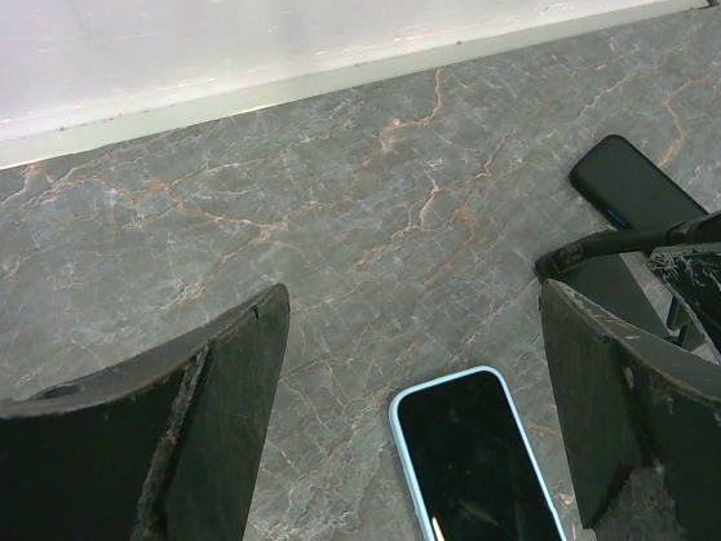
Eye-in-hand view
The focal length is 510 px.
Q: Is the gripper more to the left than the phone located at (469, 464) is? Answer yes or no.
A: yes
Q: Work out how far the phone located at (469, 464) is from the camera's viewpoint. A rough figure will do. Reply in plain English.
A: Relative to the camera, the phone located at (469, 464) sits at a depth of 0.29 m.
